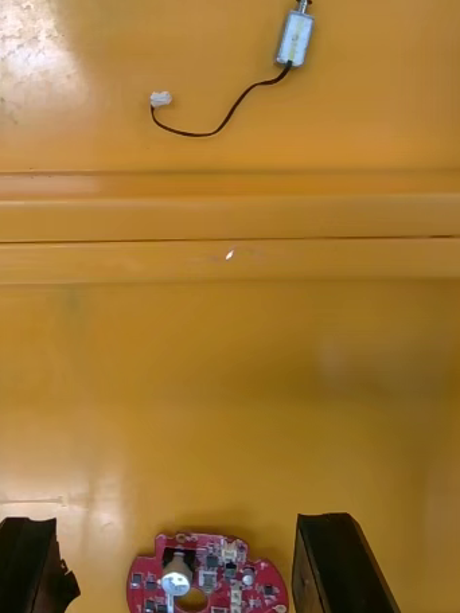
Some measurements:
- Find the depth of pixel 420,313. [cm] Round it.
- about 27 cm
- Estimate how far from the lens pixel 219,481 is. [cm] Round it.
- about 29 cm
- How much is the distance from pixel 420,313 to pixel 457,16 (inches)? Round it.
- about 5 in
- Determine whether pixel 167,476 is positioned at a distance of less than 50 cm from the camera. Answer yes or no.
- yes
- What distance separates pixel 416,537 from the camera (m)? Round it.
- about 0.31 m
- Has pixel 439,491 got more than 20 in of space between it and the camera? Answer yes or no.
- no
